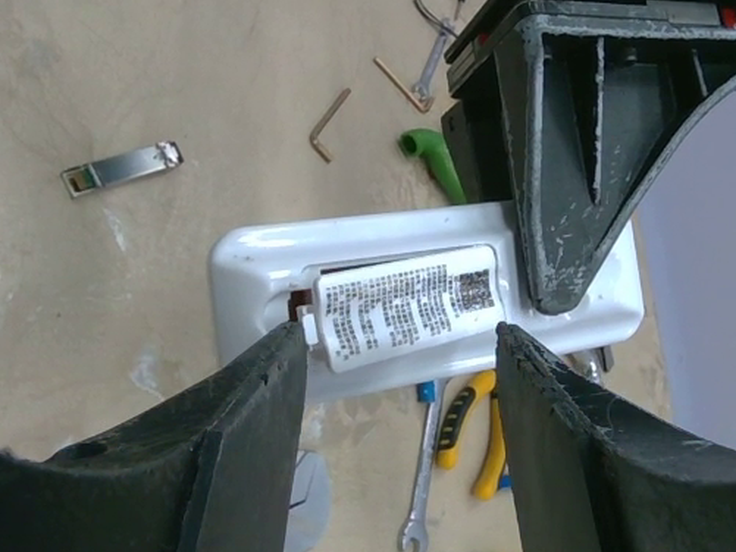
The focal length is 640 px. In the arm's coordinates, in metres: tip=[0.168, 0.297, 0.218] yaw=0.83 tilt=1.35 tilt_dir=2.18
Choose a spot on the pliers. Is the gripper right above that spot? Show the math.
Pliers: pixel (479, 386)
Spot straight below the gripper: (370, 348)
Offset right in the image ≈ 0.248 m
Offset up in the image ≈ 0.051 m (measured in the arm's xy plane; from this camera angle, the point appears below the landing spot)
Image right, in the arm's axes = (cos(yaw), sin(yaw)) = (cos(0.83), sin(0.83)) = (0.675, 0.738)
Image up, in the arm's axes = (-sin(yaw), cos(yaw)) = (-0.738, 0.675)
Move = offset right · image right + offset up · image up = 0.248 · (0.675, 0.738) + 0.051 · (-0.738, 0.675) = (0.130, 0.217) m
Target = tip + move = (0.168, 0.297) + (0.130, 0.217) = (0.298, 0.514) m
Length of the move = √(0.130² + 0.217²) = 0.253 m
Lined up (within 0.02 m)? 0.253 ≥ 0.02, so no
